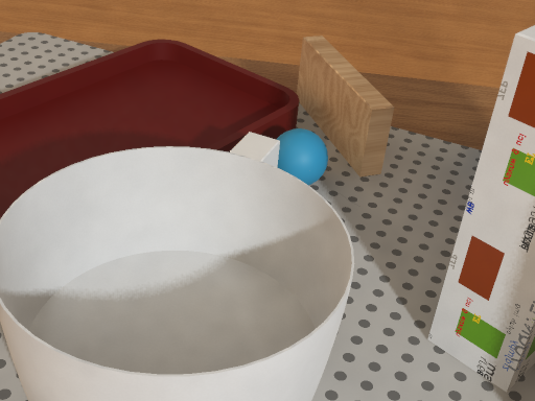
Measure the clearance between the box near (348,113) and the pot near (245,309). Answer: Approximately 13.1 cm.
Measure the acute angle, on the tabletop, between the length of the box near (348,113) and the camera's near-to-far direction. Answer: Approximately 24 degrees.
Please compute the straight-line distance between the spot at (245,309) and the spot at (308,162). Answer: Approximately 13.0 cm.
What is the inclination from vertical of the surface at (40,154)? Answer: Approximately 90 degrees.
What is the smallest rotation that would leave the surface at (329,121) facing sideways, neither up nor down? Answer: Approximately 0 degrees.
